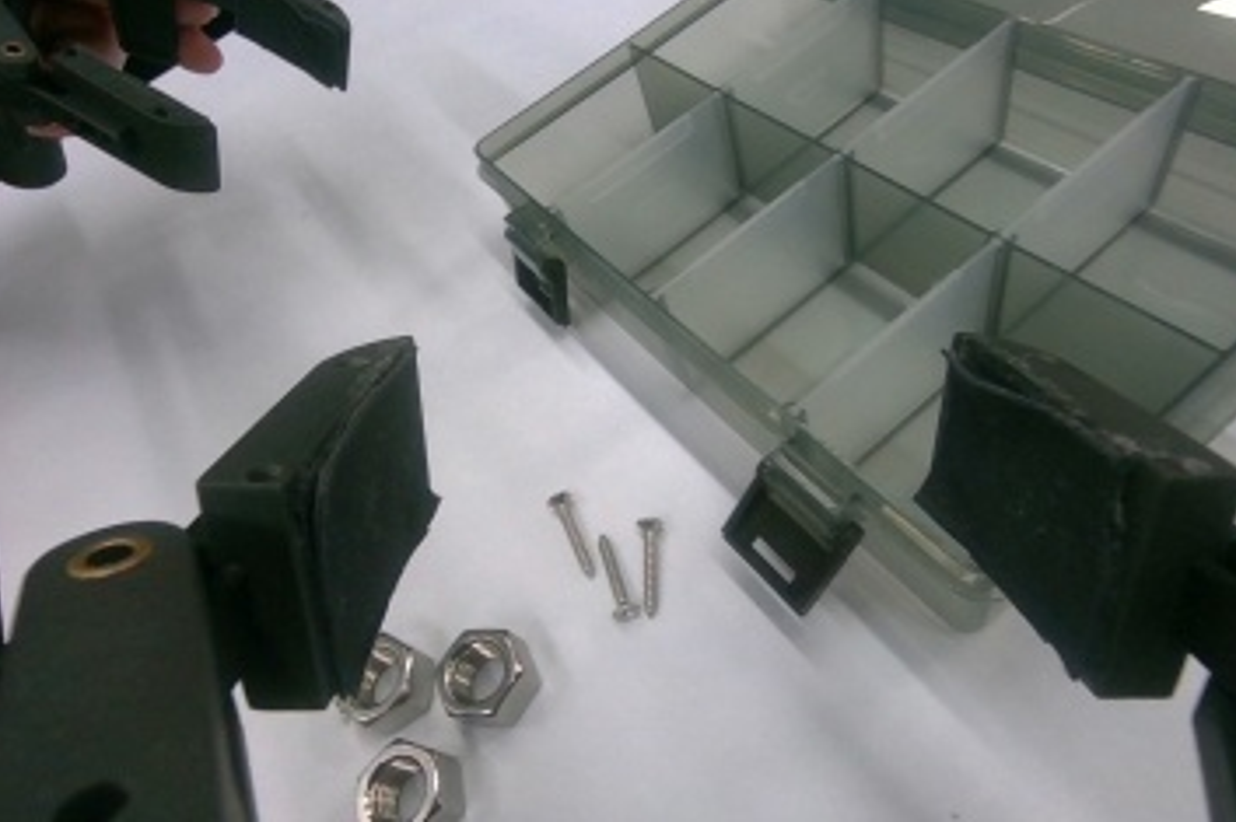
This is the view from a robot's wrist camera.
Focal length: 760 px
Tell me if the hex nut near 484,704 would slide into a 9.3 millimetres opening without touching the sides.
No
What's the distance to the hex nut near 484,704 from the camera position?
~6.7 inches
